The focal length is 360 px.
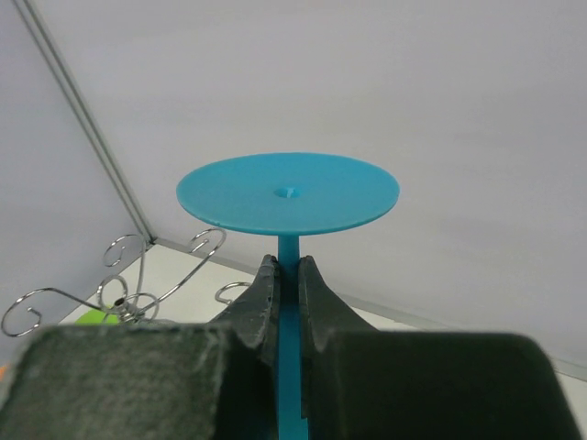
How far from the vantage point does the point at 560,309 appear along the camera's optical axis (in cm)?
51.0

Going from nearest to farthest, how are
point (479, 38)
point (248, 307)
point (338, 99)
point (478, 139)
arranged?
1. point (248, 307)
2. point (479, 38)
3. point (478, 139)
4. point (338, 99)

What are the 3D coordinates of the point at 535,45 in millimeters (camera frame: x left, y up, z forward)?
(-242, 179, 356)

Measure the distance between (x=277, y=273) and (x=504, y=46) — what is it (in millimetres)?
390

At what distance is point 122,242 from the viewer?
100.8 centimetres

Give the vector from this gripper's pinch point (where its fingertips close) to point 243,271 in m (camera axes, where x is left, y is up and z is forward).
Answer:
(0.121, -0.100, 0.703)

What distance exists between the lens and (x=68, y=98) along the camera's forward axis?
32.32 inches

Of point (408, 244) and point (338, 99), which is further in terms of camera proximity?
point (408, 244)

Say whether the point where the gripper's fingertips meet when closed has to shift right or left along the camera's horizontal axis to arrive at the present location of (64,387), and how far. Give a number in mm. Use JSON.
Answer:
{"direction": "left", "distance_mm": 19}

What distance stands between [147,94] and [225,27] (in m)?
0.266

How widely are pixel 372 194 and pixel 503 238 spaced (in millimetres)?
458

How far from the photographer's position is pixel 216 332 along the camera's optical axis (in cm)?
3.5

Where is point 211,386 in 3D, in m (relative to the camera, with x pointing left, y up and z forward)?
(0.008, -0.015, 0.032)

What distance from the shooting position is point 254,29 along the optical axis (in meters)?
0.506

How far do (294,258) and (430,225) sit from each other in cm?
46.2

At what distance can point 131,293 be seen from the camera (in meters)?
0.853

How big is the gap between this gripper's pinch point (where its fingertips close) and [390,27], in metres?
0.379

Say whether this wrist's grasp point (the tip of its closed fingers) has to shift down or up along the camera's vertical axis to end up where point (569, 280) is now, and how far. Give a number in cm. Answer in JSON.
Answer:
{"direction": "down", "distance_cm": 6.2}

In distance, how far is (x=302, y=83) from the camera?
51.8cm

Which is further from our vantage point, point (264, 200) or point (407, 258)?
point (407, 258)

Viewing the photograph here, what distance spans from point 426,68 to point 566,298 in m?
0.375

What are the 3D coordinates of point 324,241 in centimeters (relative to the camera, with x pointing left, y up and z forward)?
(-5.6, -3.7, 68.8)

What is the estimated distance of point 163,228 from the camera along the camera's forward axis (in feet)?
3.291

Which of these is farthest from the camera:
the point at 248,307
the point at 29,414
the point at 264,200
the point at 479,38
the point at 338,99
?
the point at 338,99

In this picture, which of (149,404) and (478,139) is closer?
(149,404)

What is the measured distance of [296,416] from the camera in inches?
5.10

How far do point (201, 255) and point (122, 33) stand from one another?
1.736ft
